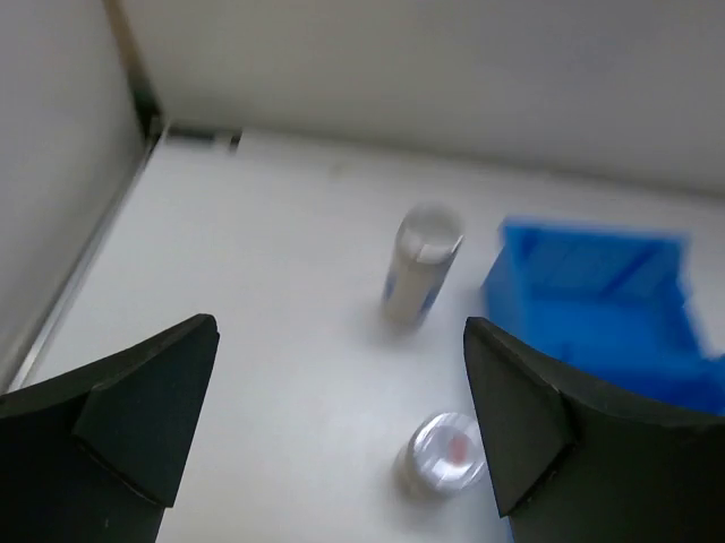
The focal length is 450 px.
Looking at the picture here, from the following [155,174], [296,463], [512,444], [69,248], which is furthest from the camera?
[155,174]

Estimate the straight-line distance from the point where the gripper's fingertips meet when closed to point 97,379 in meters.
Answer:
0.076

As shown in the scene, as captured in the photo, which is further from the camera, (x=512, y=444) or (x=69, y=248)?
(x=69, y=248)

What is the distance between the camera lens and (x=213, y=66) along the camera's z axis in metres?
0.601

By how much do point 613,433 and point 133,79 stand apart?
73.6 cm

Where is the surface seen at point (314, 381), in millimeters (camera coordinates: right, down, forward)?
(-44, 117, 491)

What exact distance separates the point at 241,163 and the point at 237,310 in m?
0.256

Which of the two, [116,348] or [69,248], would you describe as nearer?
[116,348]

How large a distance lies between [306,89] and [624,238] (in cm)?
44.0

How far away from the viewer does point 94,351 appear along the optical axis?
1.609ft

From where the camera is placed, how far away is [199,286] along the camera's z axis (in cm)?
54.7

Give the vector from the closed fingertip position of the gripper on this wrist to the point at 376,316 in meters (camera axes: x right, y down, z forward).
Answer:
(0.033, 0.033, 0.395)

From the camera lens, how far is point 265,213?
622mm

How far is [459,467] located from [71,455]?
33.8 centimetres

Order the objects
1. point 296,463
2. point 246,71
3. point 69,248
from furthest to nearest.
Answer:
1. point 246,71
2. point 69,248
3. point 296,463

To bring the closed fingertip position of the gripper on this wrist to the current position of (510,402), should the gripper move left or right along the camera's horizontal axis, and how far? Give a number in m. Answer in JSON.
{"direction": "right", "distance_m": 0.042}

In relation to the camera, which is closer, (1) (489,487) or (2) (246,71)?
(1) (489,487)

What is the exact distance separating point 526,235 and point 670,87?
293 mm

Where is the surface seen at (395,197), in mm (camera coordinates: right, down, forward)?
(62, -116, 660)

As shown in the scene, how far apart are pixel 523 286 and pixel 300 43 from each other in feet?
1.331

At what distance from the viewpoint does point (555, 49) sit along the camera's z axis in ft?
1.737

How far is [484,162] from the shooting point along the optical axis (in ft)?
2.218

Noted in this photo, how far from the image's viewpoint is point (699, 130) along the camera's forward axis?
23.32 inches

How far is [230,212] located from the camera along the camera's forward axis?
2.026 ft

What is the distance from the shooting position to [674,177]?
65.6cm

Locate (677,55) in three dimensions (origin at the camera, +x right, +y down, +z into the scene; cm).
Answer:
(38.3, -26.0, 52.0)

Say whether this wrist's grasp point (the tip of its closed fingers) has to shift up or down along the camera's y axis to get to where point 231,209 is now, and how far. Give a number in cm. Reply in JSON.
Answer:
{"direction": "up", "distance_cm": 10.9}
